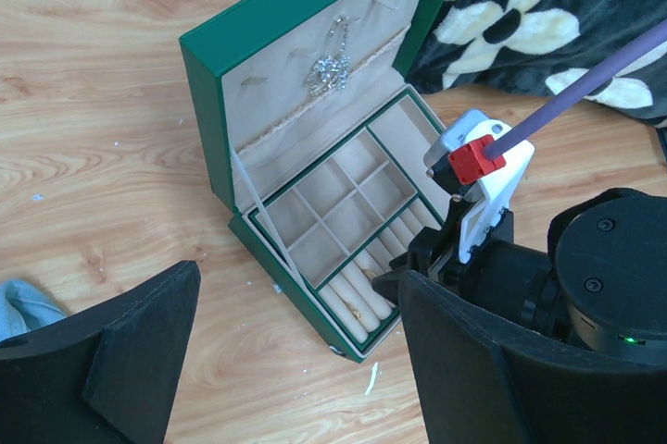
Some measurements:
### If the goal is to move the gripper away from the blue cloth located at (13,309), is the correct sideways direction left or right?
Right.

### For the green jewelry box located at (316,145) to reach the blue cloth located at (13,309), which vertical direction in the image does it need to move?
Down.

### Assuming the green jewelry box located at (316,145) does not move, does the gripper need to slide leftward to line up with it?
No.

